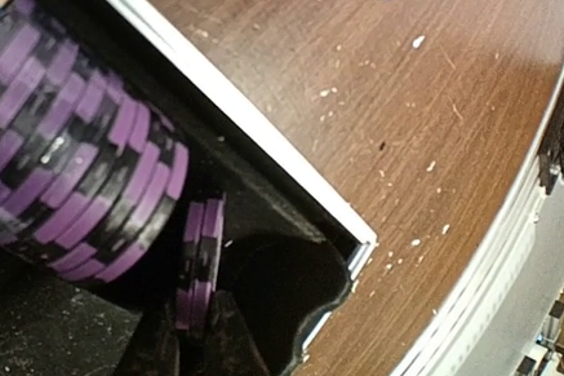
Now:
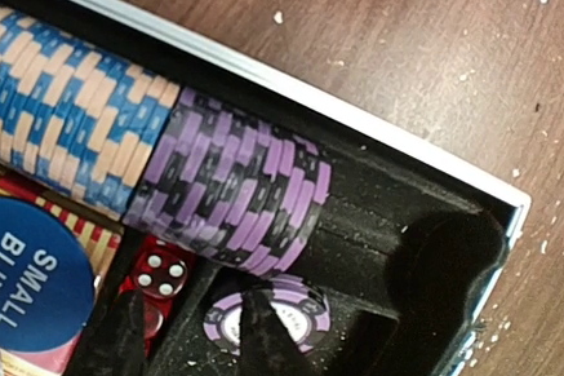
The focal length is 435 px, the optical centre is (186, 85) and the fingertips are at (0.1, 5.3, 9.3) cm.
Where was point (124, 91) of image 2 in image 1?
out of view
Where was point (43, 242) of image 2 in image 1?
out of view
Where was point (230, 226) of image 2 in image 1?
[46, 208]
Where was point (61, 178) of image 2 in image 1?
out of view
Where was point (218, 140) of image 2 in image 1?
[55, 75]
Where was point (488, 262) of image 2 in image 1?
[327, 299]
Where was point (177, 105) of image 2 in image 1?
[9, 7]
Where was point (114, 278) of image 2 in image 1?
out of view
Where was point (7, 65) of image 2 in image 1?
out of view
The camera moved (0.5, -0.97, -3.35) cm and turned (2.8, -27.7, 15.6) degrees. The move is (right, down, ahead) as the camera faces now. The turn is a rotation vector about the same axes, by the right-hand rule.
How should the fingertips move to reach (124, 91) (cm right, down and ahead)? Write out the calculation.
In image 1: out of view, so can't triangulate
Estimated depth ≈ 9.8 cm
Right of the camera = (x - centre x) · depth / focal length = (124 - 186) · 9.8 / 435 = -1.4 cm
Down from the camera = (y - centre y) · depth / focal length = (91 - 85) · 9.8 / 435 = 0.1 cm
Offset = (right, down, depth) - fingertips = (-1.4, 0.1, 9.8) - (0.1, 5.3, 9.3) = (-1.5, -5.2, 0.5) cm
Between the fingers? no
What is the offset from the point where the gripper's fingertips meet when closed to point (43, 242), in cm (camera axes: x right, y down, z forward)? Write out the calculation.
In image 1: out of view, so can't triangulate
Estimated depth ≈ 10.4 cm
Right of the camera ≈ -3.7 cm
Down from the camera ≈ 4.1 cm
Offset = (right, down, depth) - fingertips = (-3.7, 4.1, 10.4) - (0.1, 5.3, 9.3) = (-3.8, -1.2, 1.1) cm
Between the fingers? maybe
